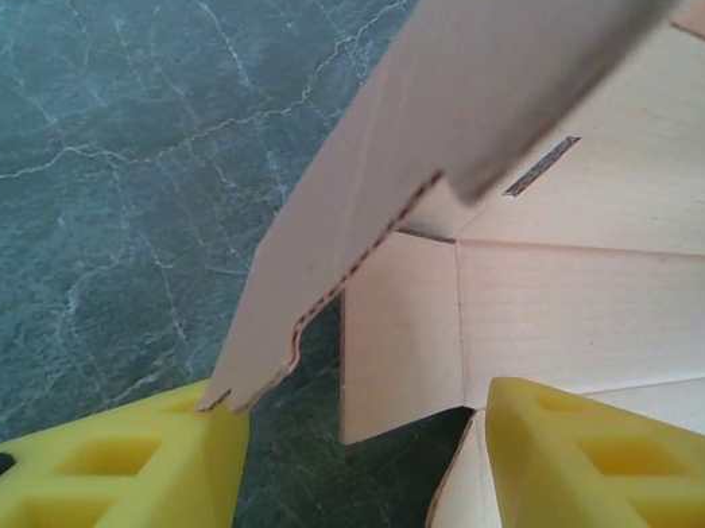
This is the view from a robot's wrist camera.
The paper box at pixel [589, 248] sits 8.4 centimetres from the gripper's fingertips.
